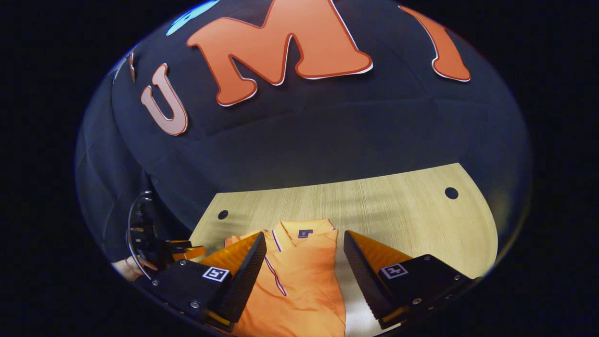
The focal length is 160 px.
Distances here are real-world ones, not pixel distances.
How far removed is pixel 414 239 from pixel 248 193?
0.619 m

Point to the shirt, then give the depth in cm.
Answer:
[299, 282], 25.7 cm

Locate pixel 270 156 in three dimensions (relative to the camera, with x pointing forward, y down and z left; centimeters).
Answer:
(45.3, -4.0, 8.6)

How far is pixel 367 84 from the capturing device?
244 mm

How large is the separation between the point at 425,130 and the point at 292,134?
1.170 ft

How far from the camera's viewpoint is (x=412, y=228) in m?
0.280

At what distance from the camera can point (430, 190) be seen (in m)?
0.336

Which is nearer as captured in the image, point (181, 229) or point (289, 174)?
point (289, 174)

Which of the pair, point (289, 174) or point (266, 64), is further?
point (289, 174)

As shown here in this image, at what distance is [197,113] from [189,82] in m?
0.115

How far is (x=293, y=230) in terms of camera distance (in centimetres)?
41.4

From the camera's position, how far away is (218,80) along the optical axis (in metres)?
0.263

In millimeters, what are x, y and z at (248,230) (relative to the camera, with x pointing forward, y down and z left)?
(453, 232, 171)

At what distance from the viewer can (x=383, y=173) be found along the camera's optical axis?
0.449 meters

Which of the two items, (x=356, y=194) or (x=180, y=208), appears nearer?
(x=356, y=194)

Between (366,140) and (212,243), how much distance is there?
0.614 m

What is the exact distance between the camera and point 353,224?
14.52 inches

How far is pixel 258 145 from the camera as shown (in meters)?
0.424
